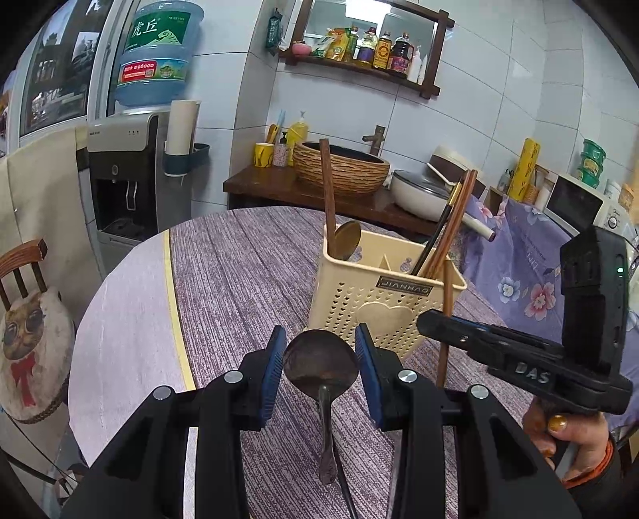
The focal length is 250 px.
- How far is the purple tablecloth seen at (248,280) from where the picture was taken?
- Around 374 millimetres
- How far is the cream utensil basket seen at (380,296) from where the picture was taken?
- Around 208 millimetres
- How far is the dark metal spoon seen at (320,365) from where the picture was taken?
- Around 106 millimetres
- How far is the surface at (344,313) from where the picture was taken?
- Around 222 millimetres
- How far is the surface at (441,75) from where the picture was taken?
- Around 815 millimetres
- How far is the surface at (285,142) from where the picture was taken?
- Around 982 millimetres
